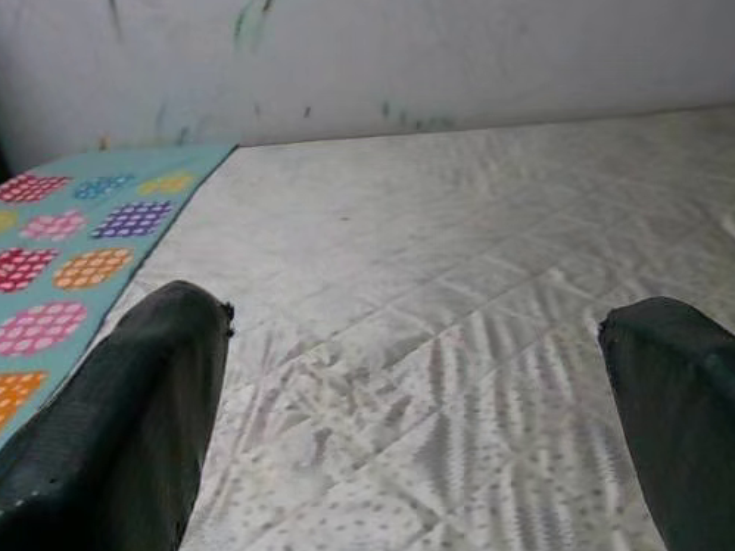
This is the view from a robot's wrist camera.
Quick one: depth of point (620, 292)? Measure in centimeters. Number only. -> 78.2
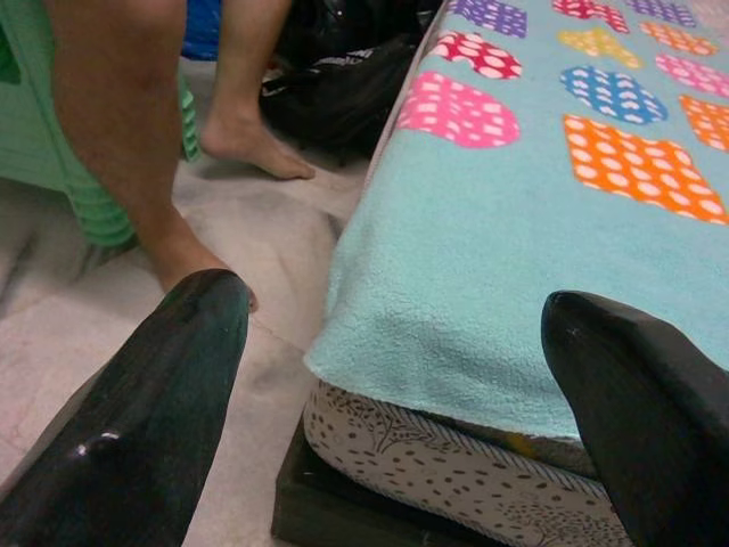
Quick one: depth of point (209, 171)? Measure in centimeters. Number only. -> 95.8
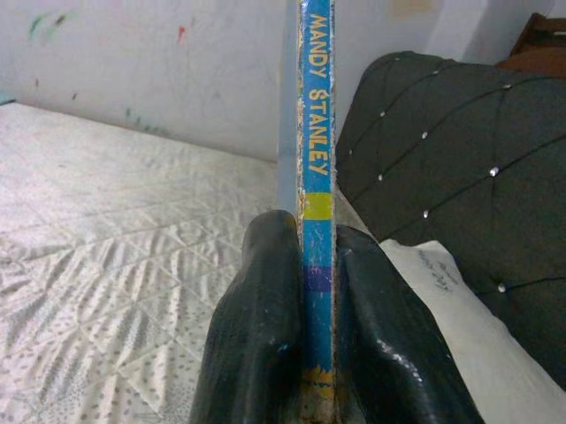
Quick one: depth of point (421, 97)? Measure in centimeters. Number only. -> 104.7
